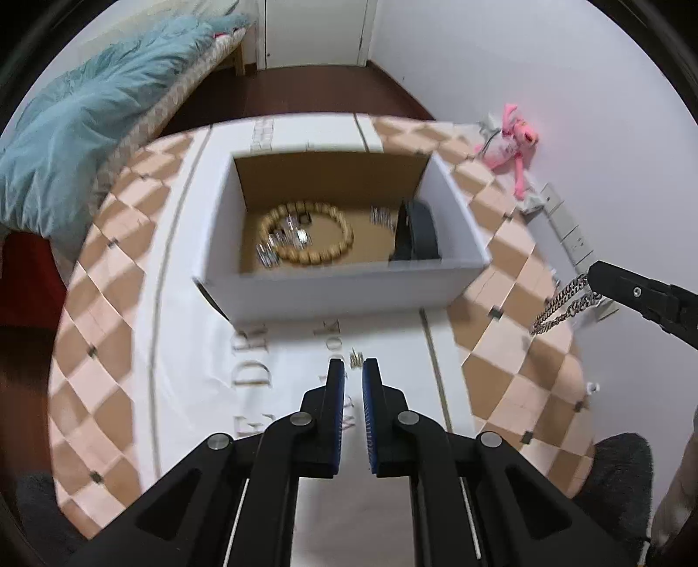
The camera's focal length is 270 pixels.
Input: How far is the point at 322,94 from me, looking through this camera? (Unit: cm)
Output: 129.9 cm
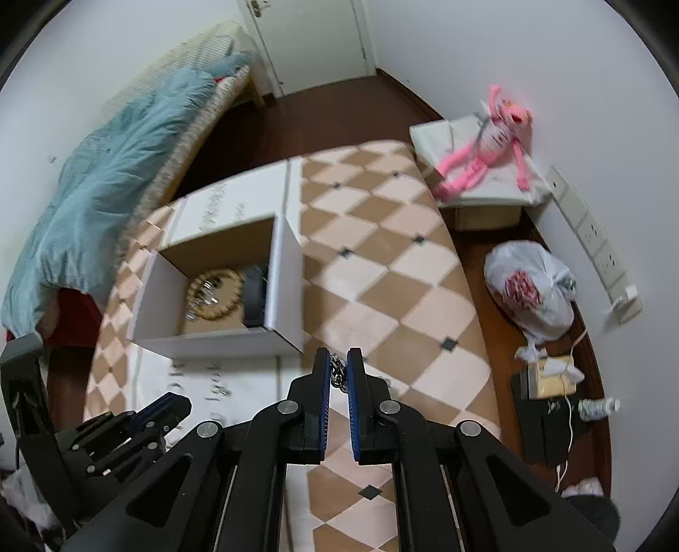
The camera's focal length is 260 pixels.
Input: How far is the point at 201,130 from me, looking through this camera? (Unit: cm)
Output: 81.1 cm
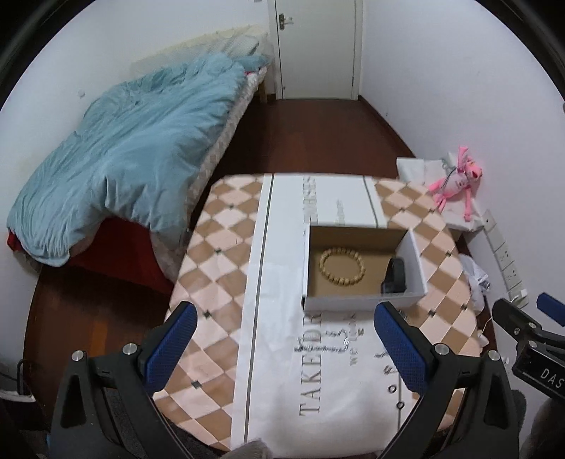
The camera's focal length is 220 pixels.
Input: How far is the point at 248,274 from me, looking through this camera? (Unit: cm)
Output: 36.6 cm
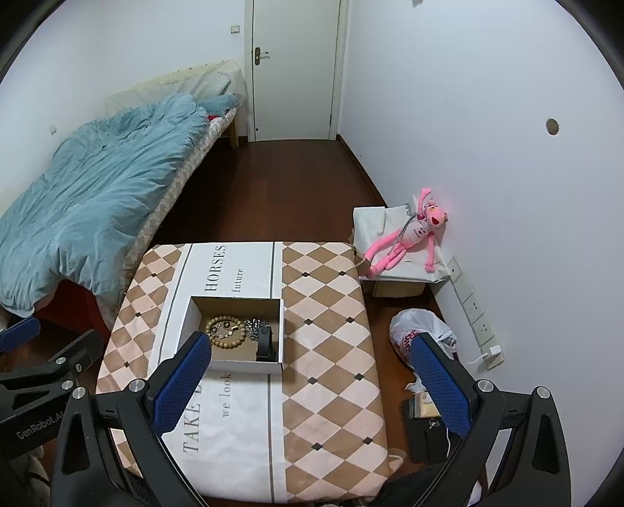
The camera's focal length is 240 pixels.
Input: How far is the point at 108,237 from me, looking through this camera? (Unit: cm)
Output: 45.6 cm
